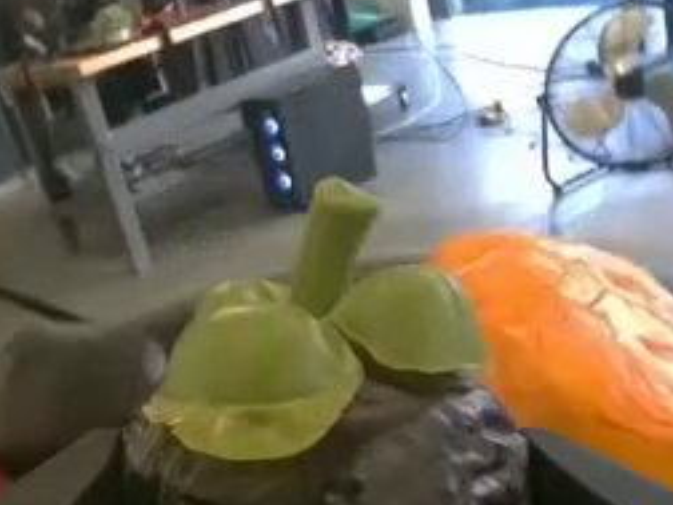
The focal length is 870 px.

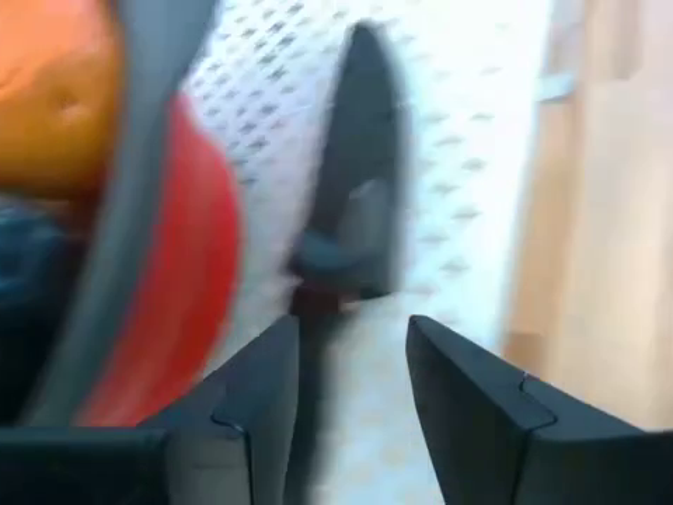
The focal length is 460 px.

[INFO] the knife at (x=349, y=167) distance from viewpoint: 0.5 feet
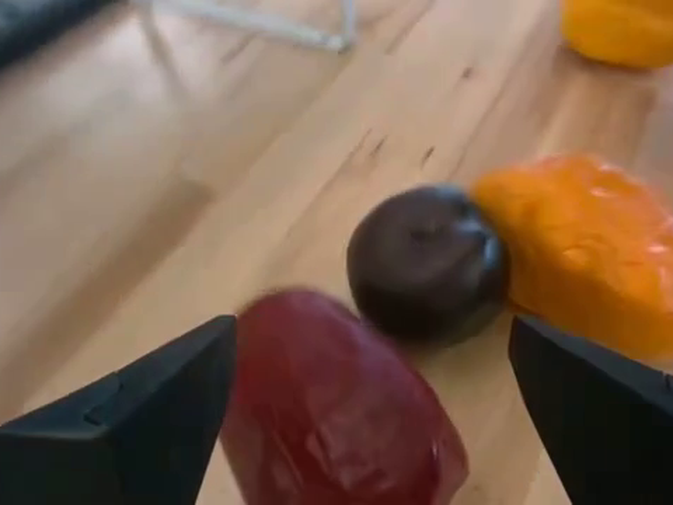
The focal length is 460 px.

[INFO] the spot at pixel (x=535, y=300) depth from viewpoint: 0.5 feet
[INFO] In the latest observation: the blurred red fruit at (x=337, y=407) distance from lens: 0.4 feet
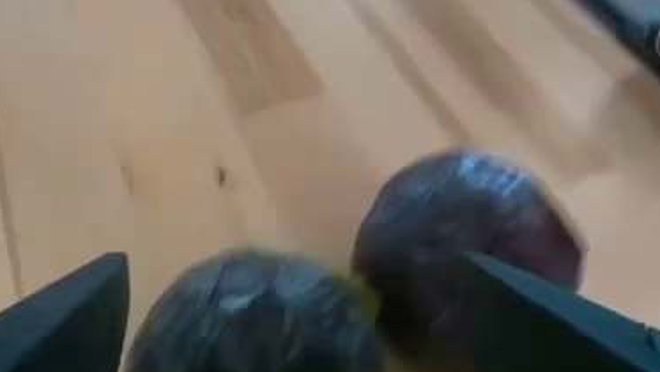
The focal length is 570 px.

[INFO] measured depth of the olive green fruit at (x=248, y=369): 0.4 feet
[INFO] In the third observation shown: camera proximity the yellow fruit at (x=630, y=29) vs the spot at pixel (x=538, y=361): the spot at pixel (x=538, y=361)
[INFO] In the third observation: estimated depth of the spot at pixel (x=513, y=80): 0.9 feet
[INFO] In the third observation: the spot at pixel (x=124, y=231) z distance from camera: 0.8 feet
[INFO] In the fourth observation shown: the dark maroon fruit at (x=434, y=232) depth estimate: 0.5 feet
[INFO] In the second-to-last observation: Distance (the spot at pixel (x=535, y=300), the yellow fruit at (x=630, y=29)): 0.6 feet
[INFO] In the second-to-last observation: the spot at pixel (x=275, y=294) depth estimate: 0.5 feet
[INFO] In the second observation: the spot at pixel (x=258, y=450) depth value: 0.2 feet
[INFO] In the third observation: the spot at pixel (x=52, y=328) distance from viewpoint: 0.7 feet
